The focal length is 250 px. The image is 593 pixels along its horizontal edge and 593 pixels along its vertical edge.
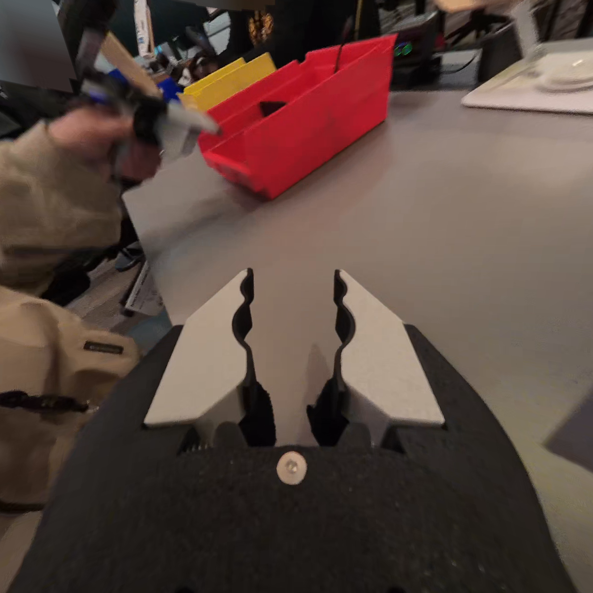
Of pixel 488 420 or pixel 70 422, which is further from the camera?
pixel 70 422

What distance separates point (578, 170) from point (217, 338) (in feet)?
1.206

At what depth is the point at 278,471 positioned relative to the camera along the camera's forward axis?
0.050m

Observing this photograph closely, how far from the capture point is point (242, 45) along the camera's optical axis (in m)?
1.130

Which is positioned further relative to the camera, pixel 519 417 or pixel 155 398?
pixel 519 417

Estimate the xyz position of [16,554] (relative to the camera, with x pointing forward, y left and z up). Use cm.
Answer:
(16.7, 18.8, -17.3)

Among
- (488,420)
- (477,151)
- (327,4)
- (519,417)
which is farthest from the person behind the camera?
(327,4)

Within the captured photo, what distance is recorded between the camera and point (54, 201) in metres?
0.310

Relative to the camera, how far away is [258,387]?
0.671ft

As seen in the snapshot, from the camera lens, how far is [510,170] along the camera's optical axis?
27.2 cm

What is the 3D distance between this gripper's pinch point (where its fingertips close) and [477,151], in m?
0.322

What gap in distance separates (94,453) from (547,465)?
0.659 feet

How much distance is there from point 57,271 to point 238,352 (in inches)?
17.55

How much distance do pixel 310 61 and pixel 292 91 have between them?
0.217ft

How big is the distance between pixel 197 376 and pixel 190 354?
0.010 meters

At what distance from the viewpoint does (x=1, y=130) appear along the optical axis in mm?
1260

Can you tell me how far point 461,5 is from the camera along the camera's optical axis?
0.999 feet

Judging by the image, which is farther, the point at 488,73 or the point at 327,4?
the point at 327,4

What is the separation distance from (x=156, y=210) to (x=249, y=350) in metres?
0.542

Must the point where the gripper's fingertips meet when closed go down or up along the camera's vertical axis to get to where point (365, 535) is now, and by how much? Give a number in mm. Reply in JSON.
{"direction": "down", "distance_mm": 55}

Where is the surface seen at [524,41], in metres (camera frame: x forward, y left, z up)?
(0.339, -0.311, 0.347)

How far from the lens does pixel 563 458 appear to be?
0.431 feet

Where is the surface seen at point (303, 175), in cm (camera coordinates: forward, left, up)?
(39.9, -1.1, 19.3)

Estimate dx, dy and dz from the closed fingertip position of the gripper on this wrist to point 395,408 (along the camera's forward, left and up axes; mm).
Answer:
(-88, -26, -44)

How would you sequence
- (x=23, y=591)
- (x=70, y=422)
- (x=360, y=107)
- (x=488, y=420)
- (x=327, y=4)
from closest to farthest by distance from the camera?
1. (x=23, y=591)
2. (x=488, y=420)
3. (x=70, y=422)
4. (x=360, y=107)
5. (x=327, y=4)

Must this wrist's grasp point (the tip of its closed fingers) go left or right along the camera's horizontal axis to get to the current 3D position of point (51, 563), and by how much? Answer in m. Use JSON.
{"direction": "left", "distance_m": 0.040}

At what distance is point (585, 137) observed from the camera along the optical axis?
267 millimetres
